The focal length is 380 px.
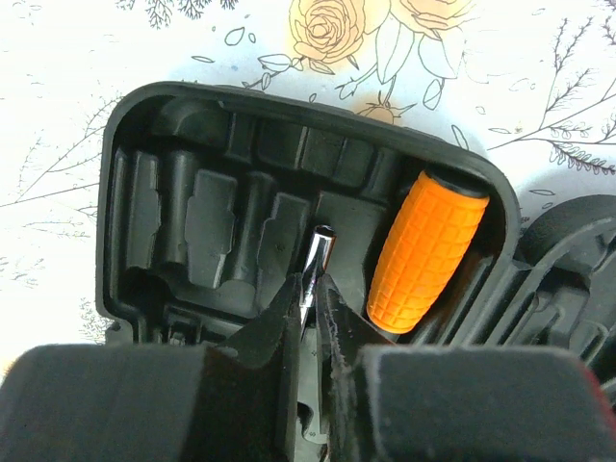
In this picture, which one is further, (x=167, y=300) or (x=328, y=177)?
(x=167, y=300)

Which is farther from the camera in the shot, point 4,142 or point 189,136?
point 4,142

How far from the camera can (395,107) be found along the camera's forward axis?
0.137 m

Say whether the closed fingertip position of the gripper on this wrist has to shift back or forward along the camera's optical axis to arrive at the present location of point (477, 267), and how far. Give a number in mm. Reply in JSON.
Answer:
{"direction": "back", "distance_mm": 21}

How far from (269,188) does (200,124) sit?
34mm

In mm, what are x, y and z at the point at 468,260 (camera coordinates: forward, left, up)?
(133, -56, -9)

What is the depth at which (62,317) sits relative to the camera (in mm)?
215

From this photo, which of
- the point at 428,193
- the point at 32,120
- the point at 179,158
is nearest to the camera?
the point at 428,193

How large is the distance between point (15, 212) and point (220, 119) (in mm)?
127

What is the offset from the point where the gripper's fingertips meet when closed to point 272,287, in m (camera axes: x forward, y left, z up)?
(0.001, 0.015, -0.002)

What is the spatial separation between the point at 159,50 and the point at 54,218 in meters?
0.103

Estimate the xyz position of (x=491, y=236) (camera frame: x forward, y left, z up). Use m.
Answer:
(0.127, -0.061, 0.000)

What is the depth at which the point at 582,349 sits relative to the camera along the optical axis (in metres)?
0.154

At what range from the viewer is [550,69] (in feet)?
0.409

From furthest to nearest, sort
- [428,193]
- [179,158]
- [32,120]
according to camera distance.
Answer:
[32,120] → [179,158] → [428,193]

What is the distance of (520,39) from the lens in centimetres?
12.2

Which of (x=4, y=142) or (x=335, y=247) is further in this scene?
(x=4, y=142)

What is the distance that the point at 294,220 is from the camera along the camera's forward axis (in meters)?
0.139

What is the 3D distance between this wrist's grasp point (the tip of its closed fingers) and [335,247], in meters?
0.018

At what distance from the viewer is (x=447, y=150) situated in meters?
0.113

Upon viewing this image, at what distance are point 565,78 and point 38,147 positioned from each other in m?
0.212

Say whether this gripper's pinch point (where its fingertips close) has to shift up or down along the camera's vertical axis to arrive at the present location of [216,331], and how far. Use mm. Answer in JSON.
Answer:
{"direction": "down", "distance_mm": 24}

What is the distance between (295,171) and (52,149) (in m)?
0.113

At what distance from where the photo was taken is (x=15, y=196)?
0.593 ft

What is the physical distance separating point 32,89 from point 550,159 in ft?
0.678

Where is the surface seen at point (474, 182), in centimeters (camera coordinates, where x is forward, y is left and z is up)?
(11.8, -5.1, 1.7)

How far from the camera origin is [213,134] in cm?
14.0
